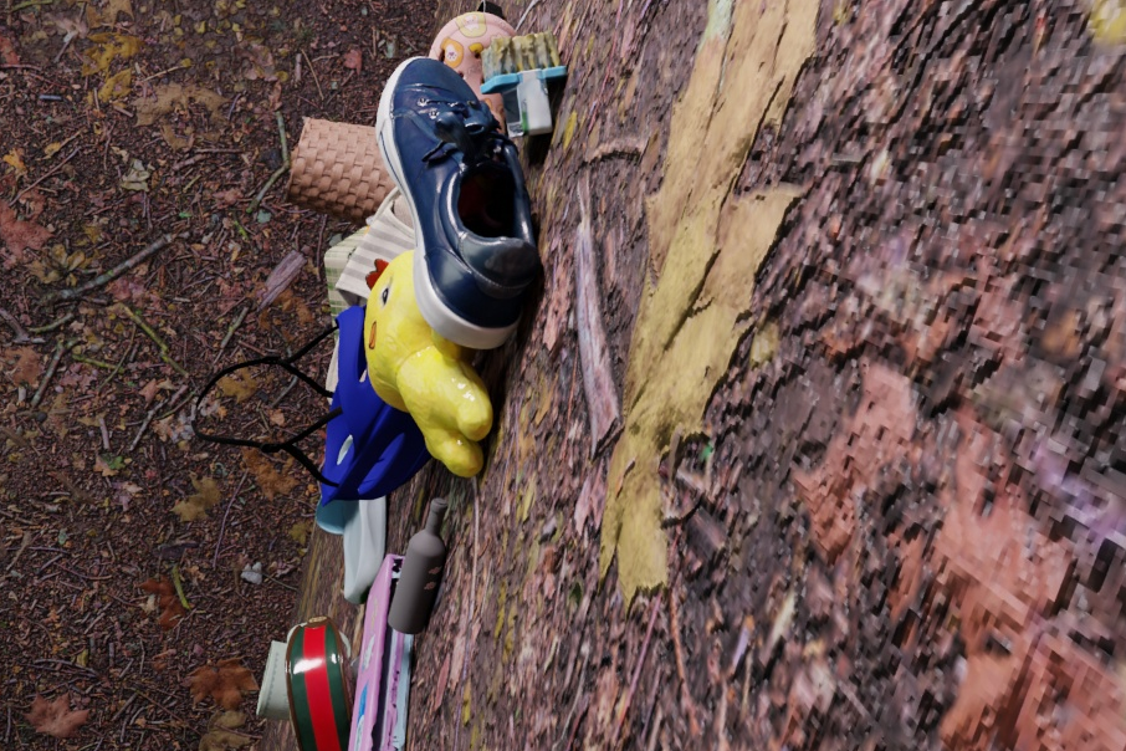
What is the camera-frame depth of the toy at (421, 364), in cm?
87.1
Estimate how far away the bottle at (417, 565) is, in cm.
89.8
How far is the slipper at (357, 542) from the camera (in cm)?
138.0
